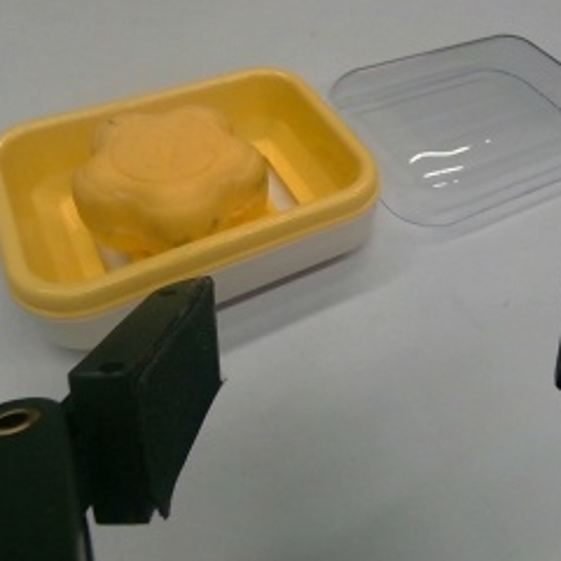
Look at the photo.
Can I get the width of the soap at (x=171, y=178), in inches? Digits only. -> 2.4
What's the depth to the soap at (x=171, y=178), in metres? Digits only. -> 0.163
